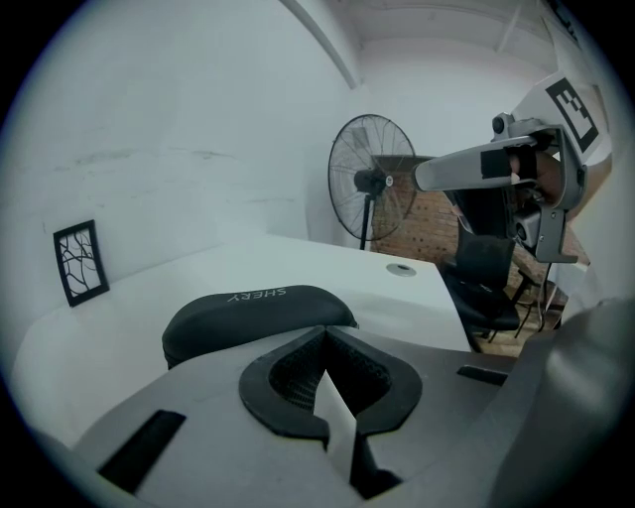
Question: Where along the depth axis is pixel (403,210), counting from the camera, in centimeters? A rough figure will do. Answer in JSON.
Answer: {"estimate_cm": 106}

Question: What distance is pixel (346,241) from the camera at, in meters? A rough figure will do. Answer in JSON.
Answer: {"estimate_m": 1.46}

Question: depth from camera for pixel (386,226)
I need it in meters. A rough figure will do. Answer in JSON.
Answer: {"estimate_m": 1.11}

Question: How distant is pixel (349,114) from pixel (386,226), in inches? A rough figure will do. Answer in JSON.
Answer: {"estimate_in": 44}

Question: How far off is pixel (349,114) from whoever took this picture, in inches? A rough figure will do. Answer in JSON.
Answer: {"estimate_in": 44}

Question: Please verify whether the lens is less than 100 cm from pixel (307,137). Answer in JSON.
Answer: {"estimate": true}

